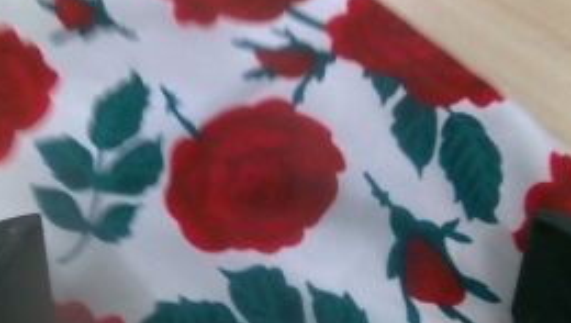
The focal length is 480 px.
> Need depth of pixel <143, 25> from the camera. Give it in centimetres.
10.7 cm, roughly.
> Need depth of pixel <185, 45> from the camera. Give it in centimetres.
10.5 cm, roughly.
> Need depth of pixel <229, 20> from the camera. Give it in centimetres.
10.6 cm, roughly.
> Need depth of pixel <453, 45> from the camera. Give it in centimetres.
15.6 cm, roughly.
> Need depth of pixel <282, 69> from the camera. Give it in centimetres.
10.0 cm, roughly.
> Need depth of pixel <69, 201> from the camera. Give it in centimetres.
9.5 cm, roughly.
